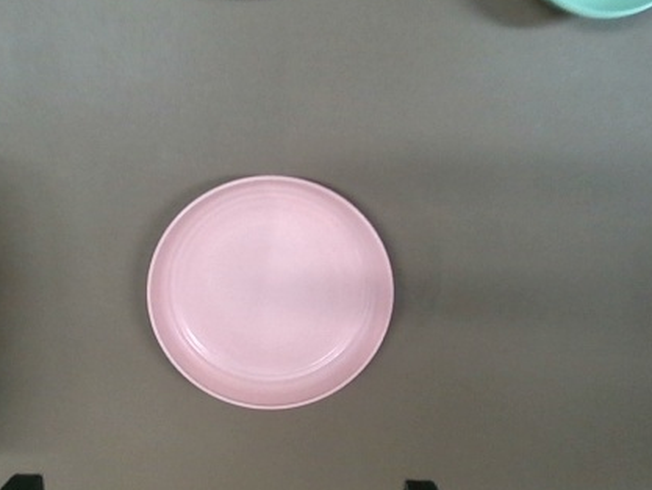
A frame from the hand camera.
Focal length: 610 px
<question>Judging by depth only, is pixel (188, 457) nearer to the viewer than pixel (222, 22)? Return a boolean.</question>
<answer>false</answer>
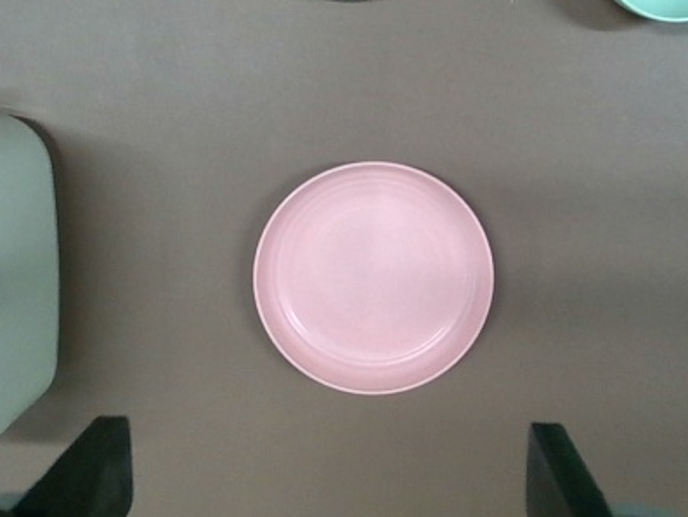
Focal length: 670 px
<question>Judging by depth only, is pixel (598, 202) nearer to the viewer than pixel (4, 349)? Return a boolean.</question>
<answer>false</answer>
